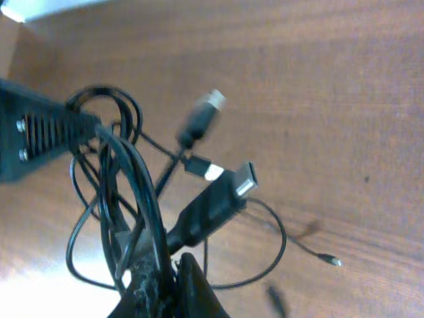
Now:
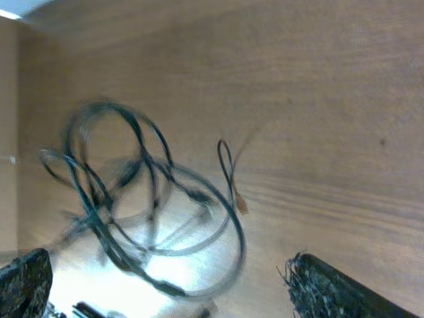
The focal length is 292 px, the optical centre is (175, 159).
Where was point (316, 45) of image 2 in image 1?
[315, 88]
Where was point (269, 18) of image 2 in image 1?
[275, 59]
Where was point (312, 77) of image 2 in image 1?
[308, 115]
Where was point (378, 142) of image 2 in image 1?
[363, 179]
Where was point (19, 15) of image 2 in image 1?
[24, 20]
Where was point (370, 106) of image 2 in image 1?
[358, 146]
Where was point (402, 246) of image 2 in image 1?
[379, 278]
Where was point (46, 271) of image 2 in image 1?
on the gripper
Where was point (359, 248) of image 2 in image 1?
[339, 277]
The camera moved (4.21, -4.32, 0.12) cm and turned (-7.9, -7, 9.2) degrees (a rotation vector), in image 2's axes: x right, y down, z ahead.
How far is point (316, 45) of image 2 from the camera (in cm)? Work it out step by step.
In image 1: (315, 88)
Lens distortion: small
Without the rotation = (315, 88) rotated by (7.9, 7, -9.2) degrees = (352, 9)
Disparity in x = 352 - 316 = 36 px
Pixels from centre = 352 - 175 = 177 px
Depth = (focal length × move right - pixels from centre × move ahead) / disparity = (292 × 4.21 - 177 × 0.12) / 36 = (1229.32 - 21.24) / 36 = 1208.08 / 36 = 33.6 cm
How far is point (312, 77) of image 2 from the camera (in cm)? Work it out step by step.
In image 1: (308, 115)
Lens distortion: small
Without the rotation = (308, 115) rotated by (7.9, 7, -9.2) degrees = (347, 42)
Disparity in x = 347 - 312 = 35 px
Pixels from centre = 347 - 175 = 172 px
Depth = (focal length × move right - pixels from centre × move ahead) / disparity = (292 × 4.21 - 172 × 0.12) / 35 = (1229.32 - 20.64) / 35 = 1208.68 / 35 = 34.5 cm
